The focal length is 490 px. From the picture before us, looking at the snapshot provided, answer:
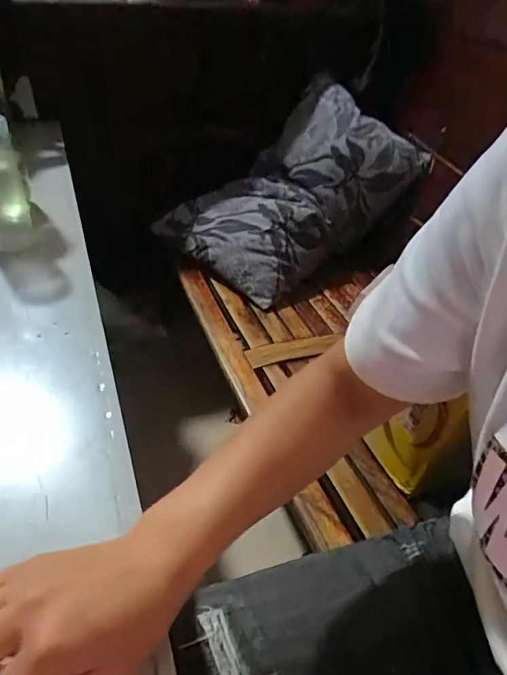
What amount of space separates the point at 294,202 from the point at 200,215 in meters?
0.203

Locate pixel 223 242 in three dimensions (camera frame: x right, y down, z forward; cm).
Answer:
(-6.1, -19.6, 101.7)

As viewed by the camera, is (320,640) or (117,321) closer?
(320,640)

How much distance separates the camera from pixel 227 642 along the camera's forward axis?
39.1cm

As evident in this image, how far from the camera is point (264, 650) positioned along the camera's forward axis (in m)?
0.391

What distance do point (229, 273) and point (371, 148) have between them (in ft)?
1.341

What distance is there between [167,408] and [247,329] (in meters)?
0.378

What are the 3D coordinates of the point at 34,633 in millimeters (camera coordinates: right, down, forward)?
(-102, 137, 230)

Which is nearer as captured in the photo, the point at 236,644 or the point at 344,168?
the point at 236,644

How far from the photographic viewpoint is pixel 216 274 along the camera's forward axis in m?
1.020

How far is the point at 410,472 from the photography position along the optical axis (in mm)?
654

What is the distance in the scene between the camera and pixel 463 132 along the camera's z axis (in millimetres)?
1079

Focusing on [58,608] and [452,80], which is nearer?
[58,608]

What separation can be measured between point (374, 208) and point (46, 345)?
0.788 metres

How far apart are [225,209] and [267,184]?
103 mm

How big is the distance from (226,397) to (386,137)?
2.288 feet

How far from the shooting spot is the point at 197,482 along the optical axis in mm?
327

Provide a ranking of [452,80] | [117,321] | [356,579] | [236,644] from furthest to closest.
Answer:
[117,321] > [452,80] > [356,579] > [236,644]

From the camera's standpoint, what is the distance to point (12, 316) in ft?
1.764

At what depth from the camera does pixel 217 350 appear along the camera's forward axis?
0.905 meters

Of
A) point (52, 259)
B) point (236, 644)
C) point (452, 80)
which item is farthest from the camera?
point (452, 80)

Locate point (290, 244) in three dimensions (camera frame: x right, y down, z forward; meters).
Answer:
(0.076, -0.191, 1.013)

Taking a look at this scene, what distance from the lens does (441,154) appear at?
3.478 ft
